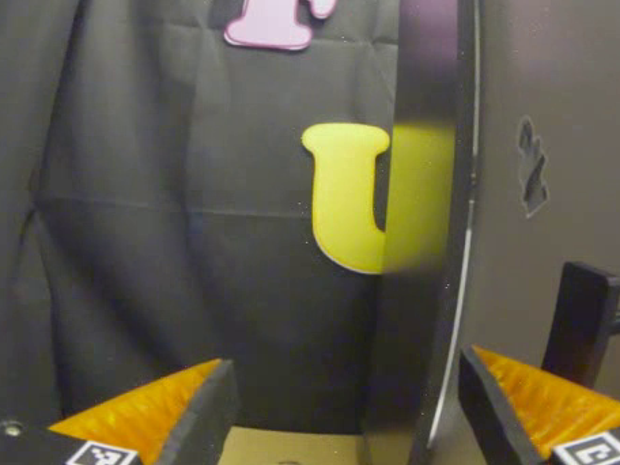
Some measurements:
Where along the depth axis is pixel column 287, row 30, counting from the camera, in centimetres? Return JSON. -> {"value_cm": 83.1}
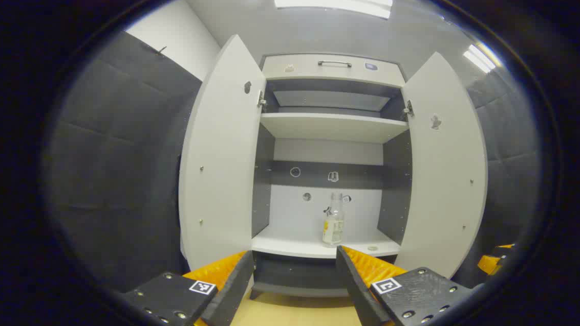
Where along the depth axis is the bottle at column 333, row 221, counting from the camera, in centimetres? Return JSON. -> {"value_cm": 46.8}
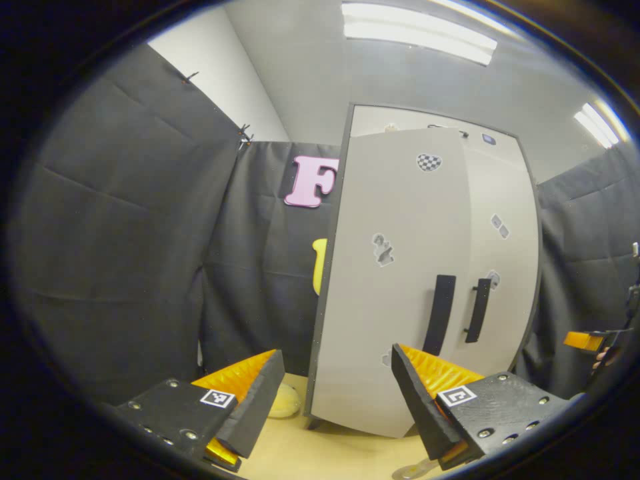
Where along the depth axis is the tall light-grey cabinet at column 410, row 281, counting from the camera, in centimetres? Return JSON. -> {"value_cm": 37.3}
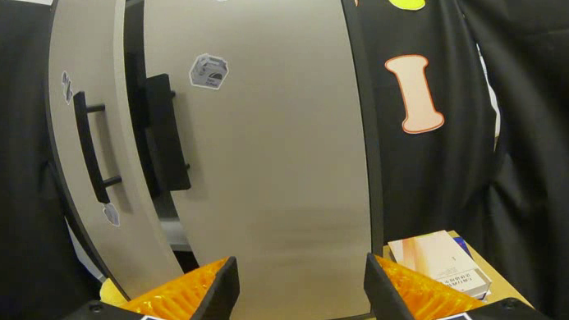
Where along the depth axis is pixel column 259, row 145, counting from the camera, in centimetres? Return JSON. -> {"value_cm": 28.2}
